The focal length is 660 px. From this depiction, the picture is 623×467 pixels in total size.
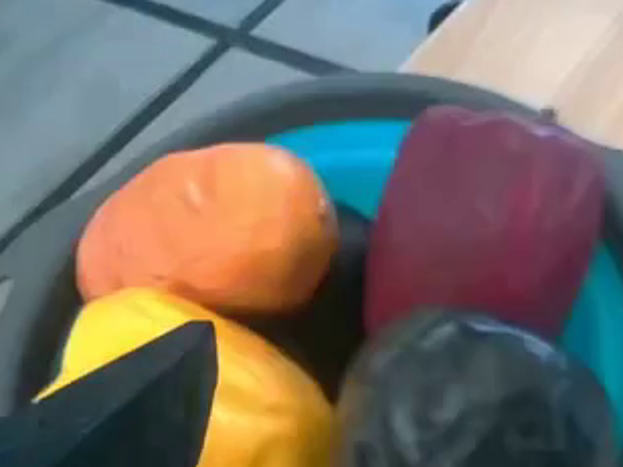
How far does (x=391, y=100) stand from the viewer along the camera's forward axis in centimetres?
23.8

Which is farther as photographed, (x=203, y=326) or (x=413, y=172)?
(x=413, y=172)

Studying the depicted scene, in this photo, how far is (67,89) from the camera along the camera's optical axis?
228.6 centimetres

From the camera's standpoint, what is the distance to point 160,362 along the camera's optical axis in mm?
88

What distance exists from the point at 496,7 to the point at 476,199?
0.260 metres

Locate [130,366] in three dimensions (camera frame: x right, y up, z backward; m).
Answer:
(-0.023, -0.017, -0.087)

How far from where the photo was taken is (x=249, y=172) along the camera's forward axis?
165 millimetres

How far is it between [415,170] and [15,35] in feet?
9.082

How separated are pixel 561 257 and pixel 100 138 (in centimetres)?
205.8

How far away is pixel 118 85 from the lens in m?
2.223

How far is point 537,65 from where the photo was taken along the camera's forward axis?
1.114 feet

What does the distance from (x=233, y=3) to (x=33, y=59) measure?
2.449ft

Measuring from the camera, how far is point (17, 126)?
7.280 ft

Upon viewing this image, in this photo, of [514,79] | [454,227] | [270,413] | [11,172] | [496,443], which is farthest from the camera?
[11,172]

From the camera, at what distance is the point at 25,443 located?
67 millimetres

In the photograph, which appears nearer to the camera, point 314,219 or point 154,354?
point 154,354

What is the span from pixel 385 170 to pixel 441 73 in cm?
13.6

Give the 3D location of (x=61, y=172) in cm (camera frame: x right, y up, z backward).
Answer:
(-72.8, 17.8, -201.5)

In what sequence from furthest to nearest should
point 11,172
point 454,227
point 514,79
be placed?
point 11,172 > point 514,79 > point 454,227

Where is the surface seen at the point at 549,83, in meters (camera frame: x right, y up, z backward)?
(0.123, 0.078, -0.329)

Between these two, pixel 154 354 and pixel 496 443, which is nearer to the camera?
pixel 154 354

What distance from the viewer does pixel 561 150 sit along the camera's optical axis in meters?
0.166

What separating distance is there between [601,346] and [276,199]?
9.8cm
